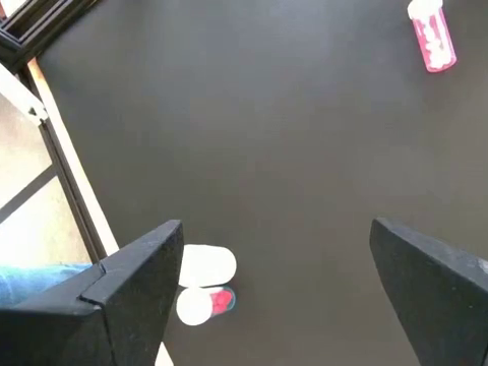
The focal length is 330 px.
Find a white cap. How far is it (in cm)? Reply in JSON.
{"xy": [195, 300], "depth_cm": 24.5}
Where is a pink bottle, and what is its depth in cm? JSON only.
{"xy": [434, 51], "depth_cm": 27.4}
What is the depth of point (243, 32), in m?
0.364
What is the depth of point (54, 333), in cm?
4.5
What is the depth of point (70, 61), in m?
0.447
